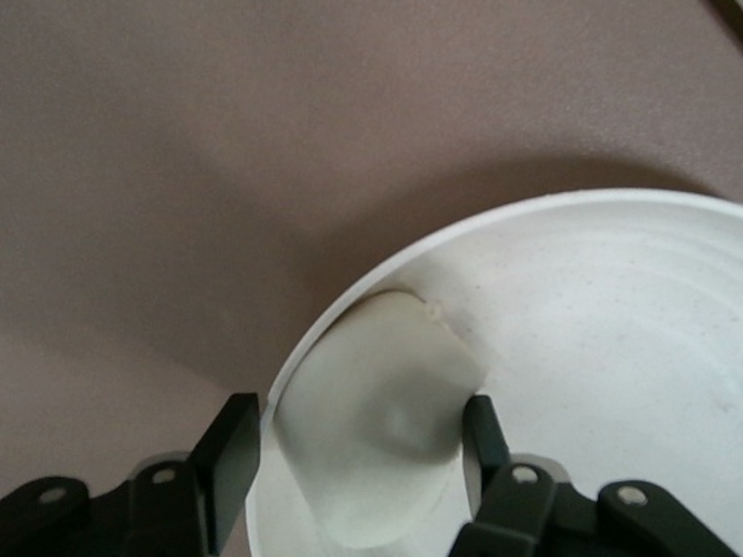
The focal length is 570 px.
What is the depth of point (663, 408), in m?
0.171
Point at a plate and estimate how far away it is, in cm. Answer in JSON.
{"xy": [687, 355], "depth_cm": 16.6}
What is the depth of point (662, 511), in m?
0.102
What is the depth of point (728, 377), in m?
0.167
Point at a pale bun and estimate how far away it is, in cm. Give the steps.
Location: (375, 415)
Edge pixels: (300, 488), (469, 346)
Size in pixels = sqrt((469 - 300)**2 + (488 - 346)**2) = 221 px
Physical size ~ 5.6 cm
Depth = focal length * physical size / size in pixels = 570 * 5.6 / 221 = 14.4 cm
